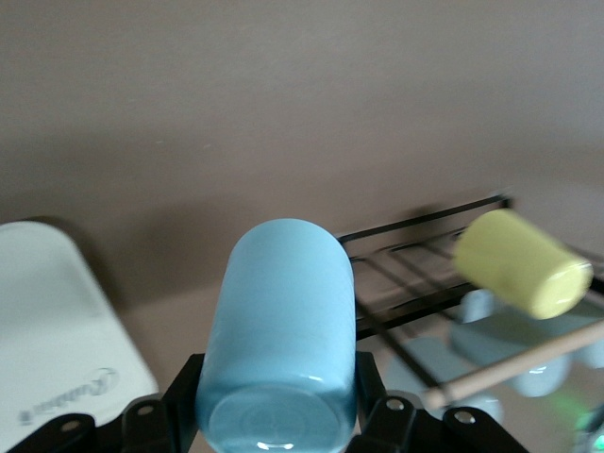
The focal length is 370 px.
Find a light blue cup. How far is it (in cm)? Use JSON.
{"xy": [276, 392], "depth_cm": 11.4}
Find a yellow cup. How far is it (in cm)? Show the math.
Pixel: (504, 255)
Edge pixels: (501, 297), (544, 232)
Apparent span = √((544 − 501)² + (297 − 232)²) = 78 px
True span ≈ 6.8 cm
Depth = focal length × true span ÷ apparent span = 370 × 6.8 ÷ 78 = 32.3 cm
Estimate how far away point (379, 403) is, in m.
0.113
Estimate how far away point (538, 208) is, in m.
0.480
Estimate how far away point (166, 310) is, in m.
0.351
